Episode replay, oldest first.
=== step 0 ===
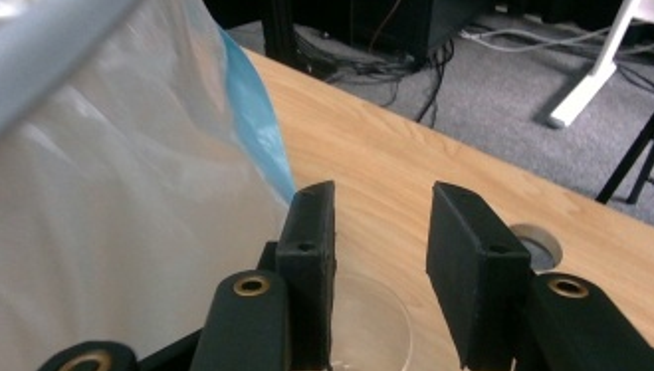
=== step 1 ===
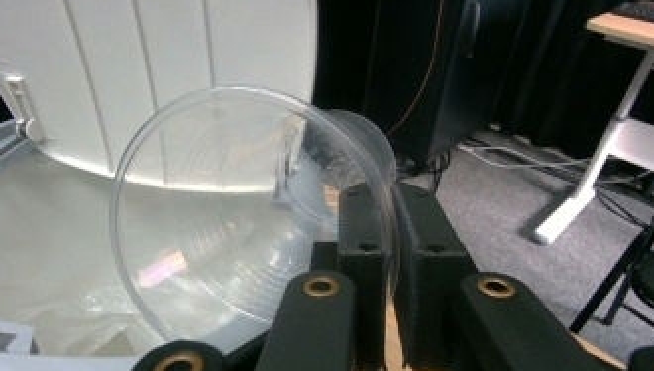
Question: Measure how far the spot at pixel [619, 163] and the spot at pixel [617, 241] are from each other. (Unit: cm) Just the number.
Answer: 46.0

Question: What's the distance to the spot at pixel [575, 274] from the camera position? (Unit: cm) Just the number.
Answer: 140.2

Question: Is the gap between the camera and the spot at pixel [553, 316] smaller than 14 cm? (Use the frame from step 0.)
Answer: yes

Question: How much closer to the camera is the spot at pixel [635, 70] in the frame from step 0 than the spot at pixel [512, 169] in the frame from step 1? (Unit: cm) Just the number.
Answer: 28.8

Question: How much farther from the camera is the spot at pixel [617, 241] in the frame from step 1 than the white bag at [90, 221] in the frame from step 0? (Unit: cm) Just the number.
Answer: 146.8

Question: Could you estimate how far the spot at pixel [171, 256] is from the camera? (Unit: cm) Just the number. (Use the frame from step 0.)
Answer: 11.8

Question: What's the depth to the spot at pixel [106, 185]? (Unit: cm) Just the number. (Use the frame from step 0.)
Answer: 9.8

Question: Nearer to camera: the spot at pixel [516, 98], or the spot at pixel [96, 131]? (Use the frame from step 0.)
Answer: spot at pixel [96, 131]

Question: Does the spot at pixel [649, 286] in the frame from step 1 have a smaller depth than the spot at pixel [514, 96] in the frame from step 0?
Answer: yes

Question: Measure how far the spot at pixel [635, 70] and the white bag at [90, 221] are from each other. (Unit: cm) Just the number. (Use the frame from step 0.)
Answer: 205.1

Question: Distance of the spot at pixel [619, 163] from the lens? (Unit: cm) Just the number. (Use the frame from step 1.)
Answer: 184.7

